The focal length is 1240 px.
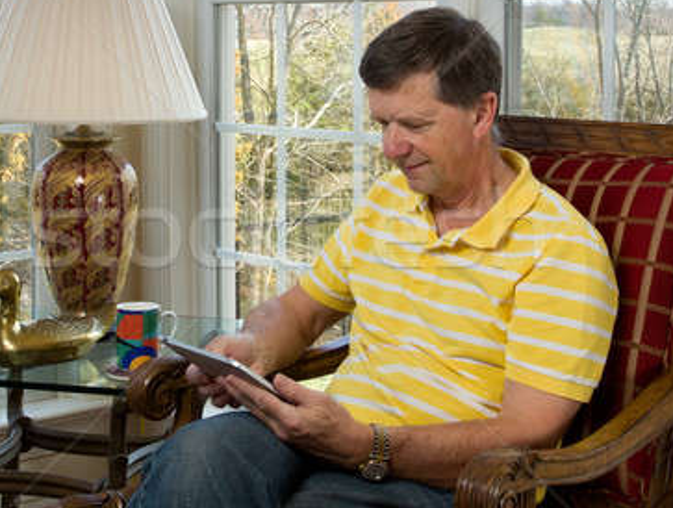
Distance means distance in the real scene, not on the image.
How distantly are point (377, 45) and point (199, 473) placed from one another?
72 cm

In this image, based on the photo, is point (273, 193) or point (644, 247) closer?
point (644, 247)

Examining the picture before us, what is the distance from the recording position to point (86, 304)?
2.75 metres

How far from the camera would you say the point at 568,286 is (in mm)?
1886

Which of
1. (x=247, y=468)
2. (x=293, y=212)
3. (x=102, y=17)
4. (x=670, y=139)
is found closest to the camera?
(x=247, y=468)

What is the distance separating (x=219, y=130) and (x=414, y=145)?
1457mm

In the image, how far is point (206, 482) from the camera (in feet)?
5.60

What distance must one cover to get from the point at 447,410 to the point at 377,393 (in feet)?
0.46

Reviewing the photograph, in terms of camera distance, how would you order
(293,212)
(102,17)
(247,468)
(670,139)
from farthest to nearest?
(293,212)
(102,17)
(670,139)
(247,468)

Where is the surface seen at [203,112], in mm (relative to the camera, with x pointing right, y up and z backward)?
(-298, 317, -2760)

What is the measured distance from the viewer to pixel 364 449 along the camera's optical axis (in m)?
1.79

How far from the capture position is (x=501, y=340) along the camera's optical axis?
1947 millimetres

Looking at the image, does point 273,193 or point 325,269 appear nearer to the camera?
point 325,269

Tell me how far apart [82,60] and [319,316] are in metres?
0.76

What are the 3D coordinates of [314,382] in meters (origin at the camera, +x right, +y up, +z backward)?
(-0.06, -0.32, -3.14)

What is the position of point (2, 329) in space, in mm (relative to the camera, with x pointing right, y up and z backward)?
(-705, -159, -2601)

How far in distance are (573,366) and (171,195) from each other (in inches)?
68.7

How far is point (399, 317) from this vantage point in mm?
2063

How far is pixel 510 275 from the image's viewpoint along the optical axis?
1935 millimetres

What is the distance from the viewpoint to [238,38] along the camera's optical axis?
10.8 feet

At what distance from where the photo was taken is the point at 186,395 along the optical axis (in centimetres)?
218

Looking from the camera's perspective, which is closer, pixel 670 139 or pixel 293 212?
pixel 670 139

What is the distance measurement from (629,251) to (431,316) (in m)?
0.36
